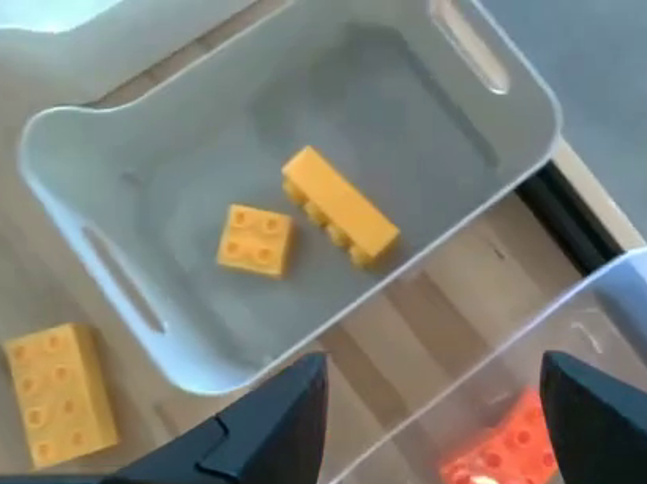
Should the hand be moved left or right to match up with the yellow-orange block located at (68, 420)?
Left, as far as I can tell.
How far in front of the tool tip does the small orange plastic brick located at (258, 234) sit along the tool axis, ignoring sideways offset?
Looks like 16cm.
is the small orange plastic brick located at (258, 234) left of the jaws
(Y/N)
Y
what's the forward distance to the yellow-orange block located at (68, 420) from the fingertips along the tool axis
Looks like 11cm.
